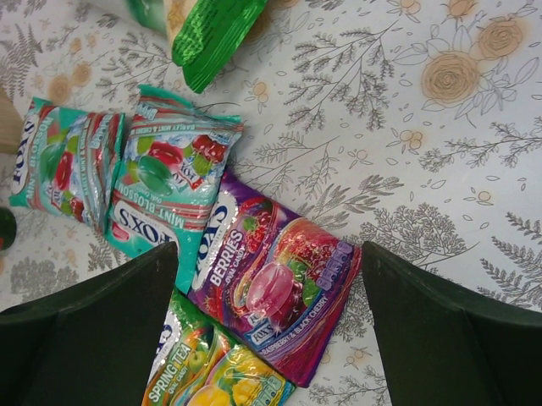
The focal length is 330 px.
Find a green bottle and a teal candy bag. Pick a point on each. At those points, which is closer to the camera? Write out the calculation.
Green bottle: pixel (8, 224), depth ~ 42.4 cm
Teal candy bag: pixel (178, 145), depth ~ 29.8 cm
Compare the depths: 29.8 < 42.4
Closer: teal candy bag
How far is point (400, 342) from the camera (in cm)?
10.3
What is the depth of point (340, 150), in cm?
27.8
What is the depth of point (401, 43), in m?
0.261
